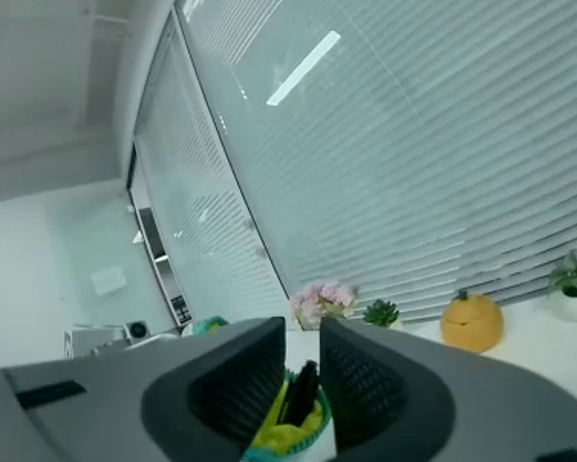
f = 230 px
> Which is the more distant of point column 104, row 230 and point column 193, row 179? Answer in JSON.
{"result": "point column 104, row 230"}
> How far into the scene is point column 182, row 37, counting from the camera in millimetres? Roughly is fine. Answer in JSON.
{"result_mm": 791}
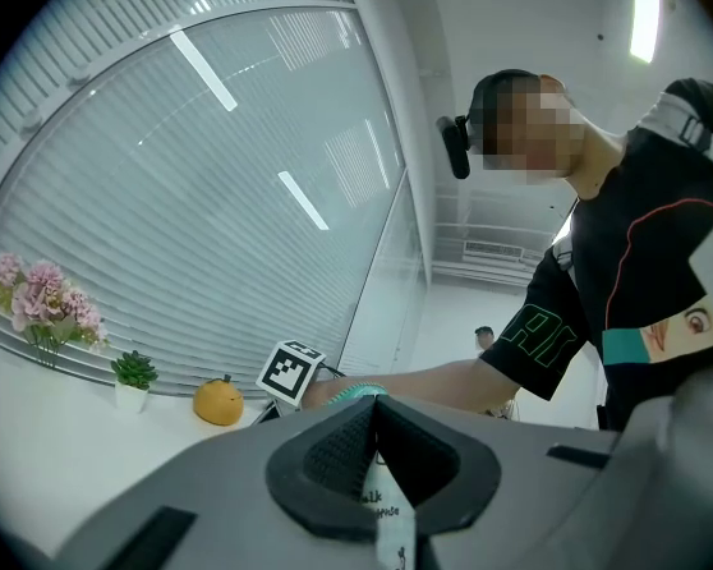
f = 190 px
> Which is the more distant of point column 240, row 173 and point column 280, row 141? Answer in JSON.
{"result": "point column 280, row 141"}
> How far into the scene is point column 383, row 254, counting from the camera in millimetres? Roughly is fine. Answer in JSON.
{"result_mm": 1192}
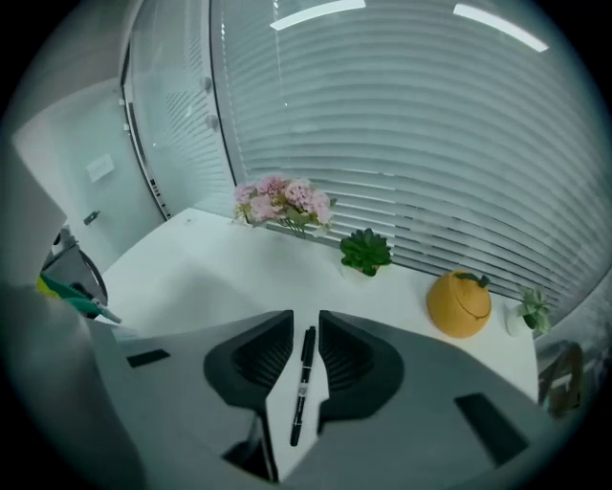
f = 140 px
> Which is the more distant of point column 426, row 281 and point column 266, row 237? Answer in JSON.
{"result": "point column 266, row 237"}
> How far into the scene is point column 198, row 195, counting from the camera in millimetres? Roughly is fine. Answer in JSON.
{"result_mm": 482}
